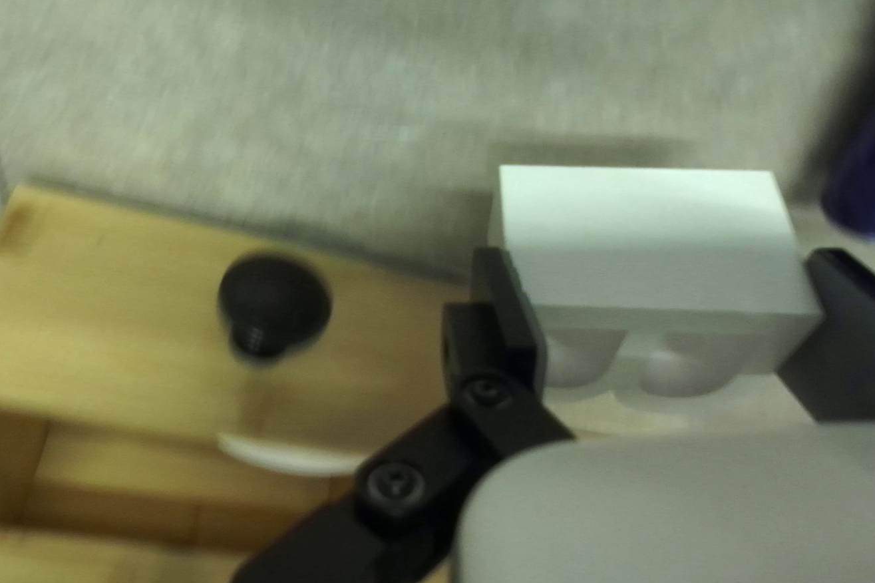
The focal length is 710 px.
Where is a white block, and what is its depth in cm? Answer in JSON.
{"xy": [653, 249], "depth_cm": 15.6}
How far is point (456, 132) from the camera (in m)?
0.195
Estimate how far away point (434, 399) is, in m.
0.216
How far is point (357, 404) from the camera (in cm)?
20.6
